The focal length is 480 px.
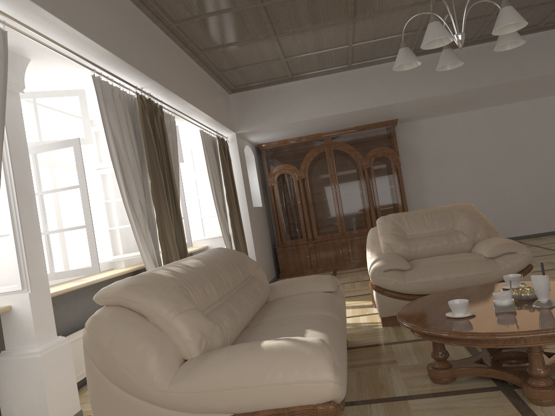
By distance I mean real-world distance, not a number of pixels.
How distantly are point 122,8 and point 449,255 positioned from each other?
3.28 metres

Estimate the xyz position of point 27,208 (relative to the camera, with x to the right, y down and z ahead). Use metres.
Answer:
(-1.51, 0.00, 2.90)

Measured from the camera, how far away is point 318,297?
3.25 metres

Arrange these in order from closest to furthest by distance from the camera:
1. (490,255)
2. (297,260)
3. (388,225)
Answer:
(490,255), (388,225), (297,260)

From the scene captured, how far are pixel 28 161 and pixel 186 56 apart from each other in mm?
2388

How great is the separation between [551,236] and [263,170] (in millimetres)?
4956

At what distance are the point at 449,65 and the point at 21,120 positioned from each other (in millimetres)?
2698

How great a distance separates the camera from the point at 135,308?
6.71 feet

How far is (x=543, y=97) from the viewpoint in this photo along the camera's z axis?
8063 millimetres

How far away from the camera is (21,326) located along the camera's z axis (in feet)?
9.18

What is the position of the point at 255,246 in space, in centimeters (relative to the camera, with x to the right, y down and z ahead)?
(-32, 54, 680)

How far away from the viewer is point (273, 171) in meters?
8.13

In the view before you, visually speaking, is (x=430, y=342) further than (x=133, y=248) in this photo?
No

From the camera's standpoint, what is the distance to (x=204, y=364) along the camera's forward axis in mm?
1899

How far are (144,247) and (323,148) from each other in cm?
492

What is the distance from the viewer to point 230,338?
2.32 metres

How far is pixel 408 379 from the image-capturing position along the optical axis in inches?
110

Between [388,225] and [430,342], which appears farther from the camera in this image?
[388,225]

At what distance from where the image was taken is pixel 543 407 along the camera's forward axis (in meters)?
2.22

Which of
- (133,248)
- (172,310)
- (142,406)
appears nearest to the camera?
(142,406)

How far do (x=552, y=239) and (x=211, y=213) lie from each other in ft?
17.5

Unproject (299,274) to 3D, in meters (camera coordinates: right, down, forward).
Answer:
(0.38, 1.11, 8.02)

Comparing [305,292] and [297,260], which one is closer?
[305,292]
